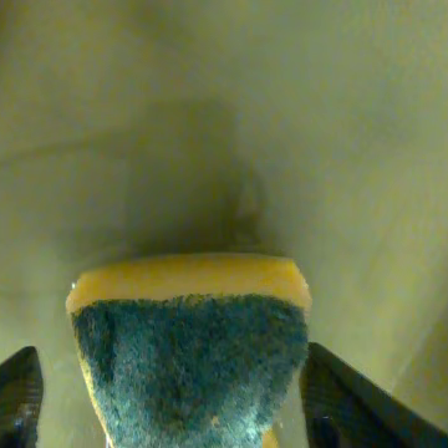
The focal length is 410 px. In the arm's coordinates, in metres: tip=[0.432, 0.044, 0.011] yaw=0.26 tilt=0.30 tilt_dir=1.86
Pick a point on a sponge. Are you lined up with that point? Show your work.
Sponge: pixel (191, 334)
Spot straight below the gripper: (170, 368)
Gap right in the picture ≈ 0.004 m
Gap up in the picture ≈ 0.014 m
Picture right, in the arm's axes = (cos(yaw), sin(yaw)) = (cos(0.26), sin(0.26)) = (0.966, 0.257)
Picture up, in the arm's axes = (-sin(yaw), cos(yaw)) = (-0.257, 0.966)
Move = gap right × picture right + gap up × picture up = 0.004 × (0.966, 0.257) + 0.014 × (-0.257, 0.966) = (0.000, 0.015) m
New position = tip + move = (0.432, 0.044) + (0.000, 0.015) = (0.432, 0.059) m
Distance to move = √(0.000² + 0.015²) = 0.015 m
Lined up (within 0.02 m)? 0.015 < 0.02, so yes
